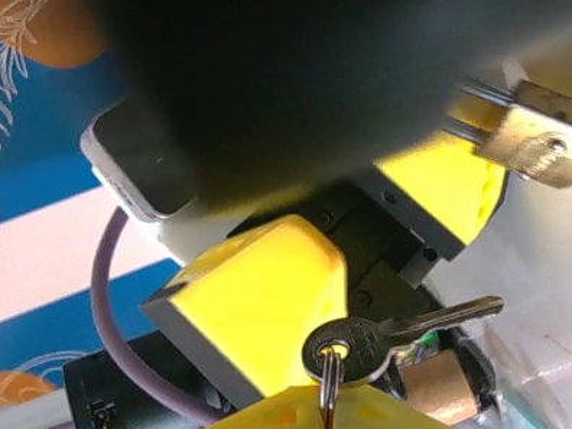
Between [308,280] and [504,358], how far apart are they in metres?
0.202

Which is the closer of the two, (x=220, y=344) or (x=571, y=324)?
(x=220, y=344)

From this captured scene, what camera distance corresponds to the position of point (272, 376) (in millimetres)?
121

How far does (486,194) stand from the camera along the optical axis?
6.80 inches

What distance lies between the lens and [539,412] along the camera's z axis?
259 mm

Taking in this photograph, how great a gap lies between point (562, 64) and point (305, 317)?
0.089m

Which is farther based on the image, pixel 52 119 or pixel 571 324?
pixel 52 119

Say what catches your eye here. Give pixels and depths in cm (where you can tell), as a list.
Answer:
- padlock (558,140): 12.5 cm
- key (360,345)

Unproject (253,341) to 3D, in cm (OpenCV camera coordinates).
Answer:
(-0.7, 2.7, 12.2)

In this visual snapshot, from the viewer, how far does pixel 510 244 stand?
0.219 metres

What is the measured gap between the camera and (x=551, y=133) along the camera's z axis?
12.4 centimetres

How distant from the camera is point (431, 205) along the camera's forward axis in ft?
0.577

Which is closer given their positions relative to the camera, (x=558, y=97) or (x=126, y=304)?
(x=558, y=97)

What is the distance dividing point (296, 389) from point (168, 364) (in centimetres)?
16.8

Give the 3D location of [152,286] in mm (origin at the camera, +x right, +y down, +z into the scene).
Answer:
(-178, 97, 774)

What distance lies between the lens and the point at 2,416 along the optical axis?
33.9 centimetres

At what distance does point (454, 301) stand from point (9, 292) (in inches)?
25.47

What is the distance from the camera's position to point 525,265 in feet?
0.694
